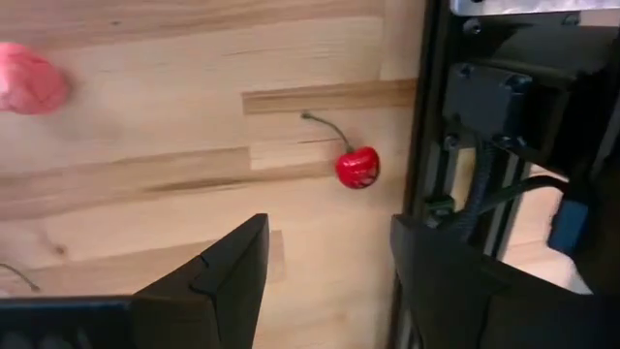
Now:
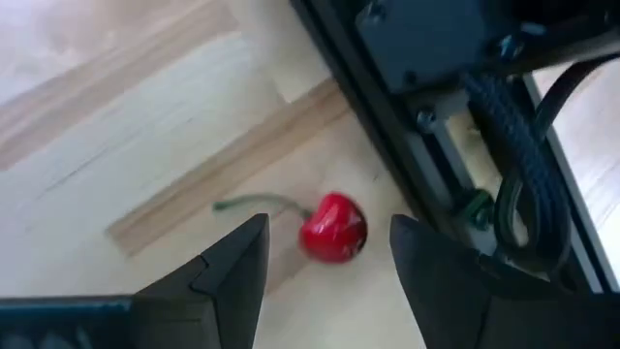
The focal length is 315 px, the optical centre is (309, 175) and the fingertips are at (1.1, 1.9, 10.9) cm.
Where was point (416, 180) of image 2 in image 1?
[420, 171]
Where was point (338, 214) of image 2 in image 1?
[365, 162]
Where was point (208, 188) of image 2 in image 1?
[306, 102]
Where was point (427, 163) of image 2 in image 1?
[433, 166]
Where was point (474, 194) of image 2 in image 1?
[447, 198]
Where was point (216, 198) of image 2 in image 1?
[307, 110]
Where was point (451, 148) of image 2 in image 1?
[453, 167]
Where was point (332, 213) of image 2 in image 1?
[363, 159]
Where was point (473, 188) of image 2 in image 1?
[448, 195]
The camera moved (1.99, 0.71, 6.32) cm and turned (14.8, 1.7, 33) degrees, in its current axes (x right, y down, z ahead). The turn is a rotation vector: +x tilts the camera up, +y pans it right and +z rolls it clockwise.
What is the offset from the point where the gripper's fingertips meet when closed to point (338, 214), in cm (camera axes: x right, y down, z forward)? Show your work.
Match in image 1: (365, 162)
Lens distortion: small
With the camera's turn undone = (365, 162) rotated by (-14.8, -1.7, -33) degrees = (363, 213)
Parallax in x = 363 − 338 = 25 px
Pixels from centre = 363 − 309 = 54 px
Depth = (focal length × move right − pixels from centre × move ahead) / parallax = (315 × 1.99 − 54 × 6.32) / 25 = (626.85 − 341.28) / 25 = 285.57 / 25 = 11.4 cm
Right of the camera = (x − centre x) × depth / focal length = (338 − 309) × 11.4 / 315 = 1.0 cm
Down from the camera = (y − centre y) × depth / focal length = (214 − 175) × 11.4 / 315 = 1.4 cm
From the fingertips = (right, down, depth) − fingertips = (1.0, 1.4, 11.4) − (1.1, 1.9, 10.9) = (-0.1, -0.5, 0.5) cm
Would the fingertips close on that exact spot? maybe
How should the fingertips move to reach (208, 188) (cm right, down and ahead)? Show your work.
Match in image 1: (306, 102)
Lens distortion: small
With the camera's turn undone = (306, 102) rotated by (-14.8, -1.7, -33) degrees = (281, 196)
Parallax in x = 281 − 208 = 73 px
Pixels from centre = 281 − 309 = -28 px
Depth = (focal length × move right − pixels from centre × move ahead) / parallax = (315 × 1.99 − (-28) × 6.32) / 73 = (626.85 − (-176.96)) / 73 = 803.81 / 73 = 11.0 cm
Right of the camera = (x − centre x) × depth / focal length = (208 − 309) × 11.0 / 315 = -3.5 cm
Down from the camera = (y − centre y) × depth / focal length = (188 − 175) × 11.0 / 315 = 0.5 cm
From the fingertips = (right, down, depth) − fingertips = (-3.5, 0.5, 11.0) − (1.1, 1.9, 10.9) = (-4.6, -1.4, 0.1) cm
Would the fingertips close on that exact spot? maybe
